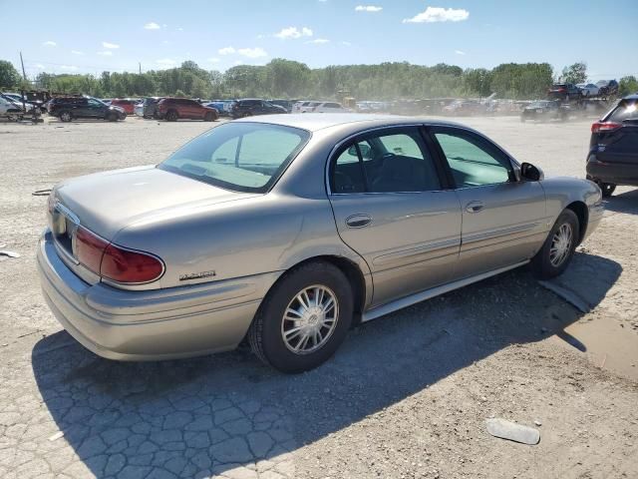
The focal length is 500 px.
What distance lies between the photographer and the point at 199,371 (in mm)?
3131

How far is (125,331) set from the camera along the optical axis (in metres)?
2.46

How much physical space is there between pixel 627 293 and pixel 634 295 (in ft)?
0.18

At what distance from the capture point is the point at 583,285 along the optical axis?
4.66 meters

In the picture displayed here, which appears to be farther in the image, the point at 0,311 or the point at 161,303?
the point at 0,311

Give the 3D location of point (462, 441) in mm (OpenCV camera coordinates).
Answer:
(746, 1053, 2598)

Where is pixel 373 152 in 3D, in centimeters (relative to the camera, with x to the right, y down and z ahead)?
(38, -61, 346)

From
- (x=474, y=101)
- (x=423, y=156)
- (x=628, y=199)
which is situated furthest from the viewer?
(x=474, y=101)

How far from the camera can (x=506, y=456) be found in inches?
98.8

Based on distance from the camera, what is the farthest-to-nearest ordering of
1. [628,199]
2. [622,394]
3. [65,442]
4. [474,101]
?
[474,101] → [628,199] → [622,394] → [65,442]

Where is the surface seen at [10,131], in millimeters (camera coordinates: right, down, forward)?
(-13674, -4793, 22062)

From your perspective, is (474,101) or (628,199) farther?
(474,101)

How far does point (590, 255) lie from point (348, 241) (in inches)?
144

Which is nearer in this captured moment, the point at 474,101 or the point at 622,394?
the point at 622,394

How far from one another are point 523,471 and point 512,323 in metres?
1.68

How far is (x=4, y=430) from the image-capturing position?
8.29ft

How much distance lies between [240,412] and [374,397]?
30.6 inches

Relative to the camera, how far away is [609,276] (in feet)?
15.9

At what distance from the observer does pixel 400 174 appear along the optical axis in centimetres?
351

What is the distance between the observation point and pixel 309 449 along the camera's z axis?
8.14ft

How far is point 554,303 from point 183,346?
10.6 ft

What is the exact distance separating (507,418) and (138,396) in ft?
6.91

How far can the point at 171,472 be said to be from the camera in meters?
2.29
